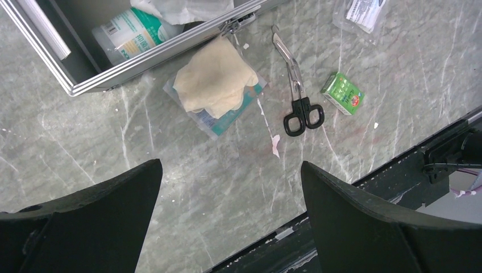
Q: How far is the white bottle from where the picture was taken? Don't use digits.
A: Two hundred twelve millimetres.
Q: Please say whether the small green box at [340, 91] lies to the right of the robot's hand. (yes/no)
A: Yes.
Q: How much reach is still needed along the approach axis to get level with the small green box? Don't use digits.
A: One hundred seventy-six millimetres.
